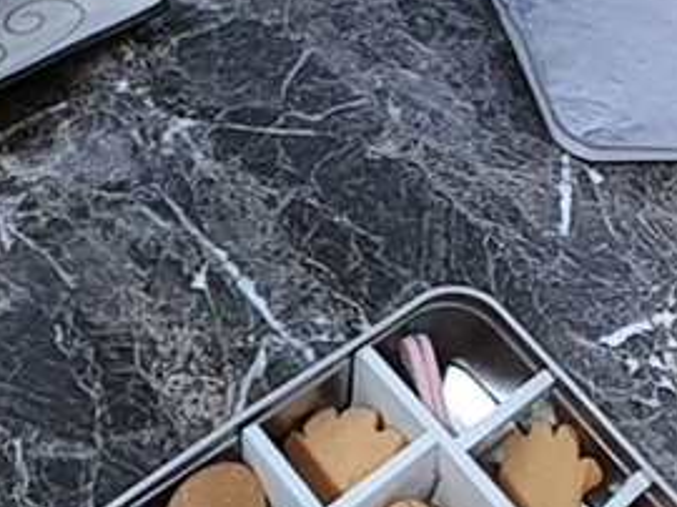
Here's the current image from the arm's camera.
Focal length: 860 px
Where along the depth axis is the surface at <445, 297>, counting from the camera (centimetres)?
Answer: approximately 28.4 centimetres
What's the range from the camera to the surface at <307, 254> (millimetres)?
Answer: approximately 357 millimetres
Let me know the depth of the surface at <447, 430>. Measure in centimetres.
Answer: approximately 26.0 centimetres
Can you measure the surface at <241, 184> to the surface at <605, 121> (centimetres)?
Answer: approximately 18.0 centimetres
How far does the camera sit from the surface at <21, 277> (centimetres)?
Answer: approximately 34.4 centimetres
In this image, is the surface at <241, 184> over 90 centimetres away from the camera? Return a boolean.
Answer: false
